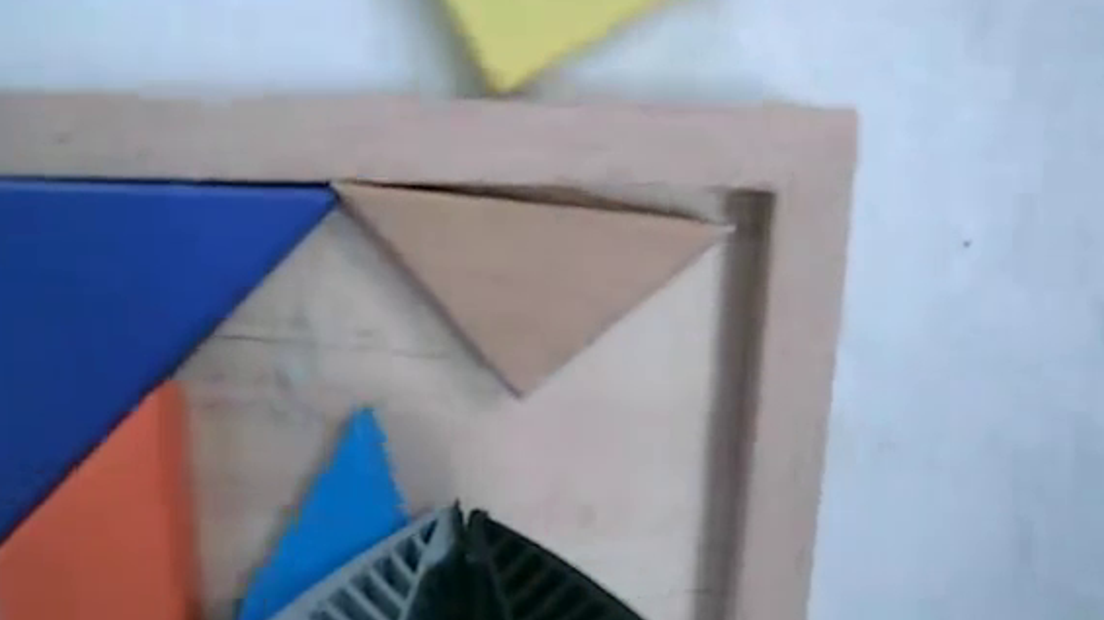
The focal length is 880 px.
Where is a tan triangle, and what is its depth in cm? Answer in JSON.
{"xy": [523, 273], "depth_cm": 10.6}
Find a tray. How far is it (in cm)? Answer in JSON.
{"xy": [806, 400], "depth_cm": 11.2}
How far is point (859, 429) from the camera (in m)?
0.12
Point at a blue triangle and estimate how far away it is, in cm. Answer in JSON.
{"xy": [84, 303], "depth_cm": 10.7}
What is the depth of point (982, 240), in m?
0.11
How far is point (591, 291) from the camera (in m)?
0.11
